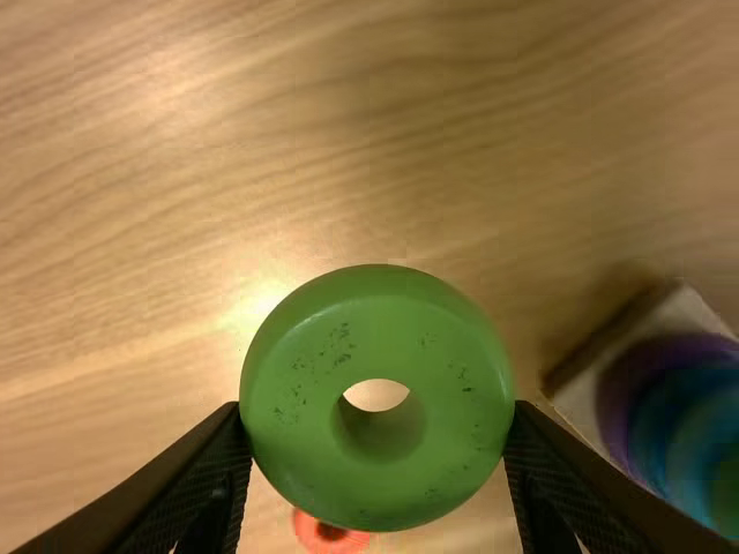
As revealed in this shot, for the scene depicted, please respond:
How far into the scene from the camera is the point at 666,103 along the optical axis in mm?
202

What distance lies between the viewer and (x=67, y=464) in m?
0.239

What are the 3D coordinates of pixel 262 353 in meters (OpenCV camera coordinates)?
(-0.020, 0.014, 0.083)

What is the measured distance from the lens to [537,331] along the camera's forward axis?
0.227 metres

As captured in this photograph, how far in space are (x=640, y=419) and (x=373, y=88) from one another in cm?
18.1

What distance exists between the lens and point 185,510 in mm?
65

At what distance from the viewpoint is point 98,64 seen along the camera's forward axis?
19.4 cm

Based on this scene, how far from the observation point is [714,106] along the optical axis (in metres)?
0.203

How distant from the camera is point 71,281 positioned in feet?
0.710

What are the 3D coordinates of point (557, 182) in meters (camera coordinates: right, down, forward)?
(0.086, -0.043, 0.210)

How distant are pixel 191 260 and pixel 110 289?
0.043 meters

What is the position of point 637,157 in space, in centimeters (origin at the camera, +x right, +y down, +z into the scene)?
(12.3, -5.5, 20.8)

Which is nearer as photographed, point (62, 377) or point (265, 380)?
point (265, 380)

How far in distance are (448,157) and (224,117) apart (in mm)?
102

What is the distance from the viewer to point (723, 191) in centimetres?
21.2

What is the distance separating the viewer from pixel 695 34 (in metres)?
0.196

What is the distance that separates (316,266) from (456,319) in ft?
0.466

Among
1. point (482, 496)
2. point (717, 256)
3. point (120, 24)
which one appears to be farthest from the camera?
point (482, 496)

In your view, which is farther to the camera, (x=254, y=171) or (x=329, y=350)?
(x=254, y=171)

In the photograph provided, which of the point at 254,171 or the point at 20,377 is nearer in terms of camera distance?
the point at 254,171

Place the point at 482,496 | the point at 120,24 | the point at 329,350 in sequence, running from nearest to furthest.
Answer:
1. the point at 329,350
2. the point at 120,24
3. the point at 482,496

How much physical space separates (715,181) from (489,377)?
0.654 feet

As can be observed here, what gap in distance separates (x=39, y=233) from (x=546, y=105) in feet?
0.795
